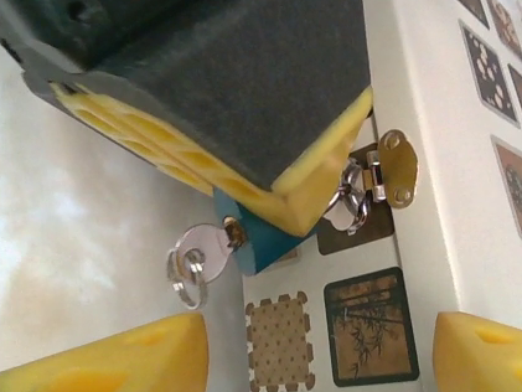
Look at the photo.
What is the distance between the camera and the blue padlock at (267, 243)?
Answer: about 120mm
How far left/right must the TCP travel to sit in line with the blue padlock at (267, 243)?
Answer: left 13mm
